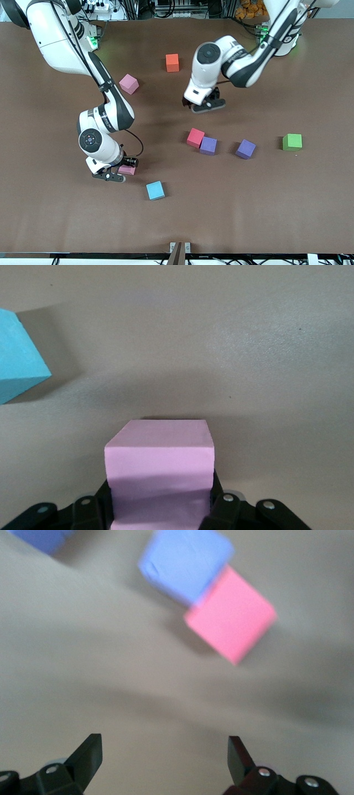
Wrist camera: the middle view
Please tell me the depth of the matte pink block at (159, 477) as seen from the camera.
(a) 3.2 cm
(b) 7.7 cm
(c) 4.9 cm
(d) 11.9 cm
d
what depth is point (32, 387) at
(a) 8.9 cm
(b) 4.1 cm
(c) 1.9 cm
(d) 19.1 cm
d
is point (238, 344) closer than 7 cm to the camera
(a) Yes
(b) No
b
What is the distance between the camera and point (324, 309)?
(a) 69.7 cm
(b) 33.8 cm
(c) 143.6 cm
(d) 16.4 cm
d
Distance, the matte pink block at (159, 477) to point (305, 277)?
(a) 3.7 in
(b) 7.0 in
b
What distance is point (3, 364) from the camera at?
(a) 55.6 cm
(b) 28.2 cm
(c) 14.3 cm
c
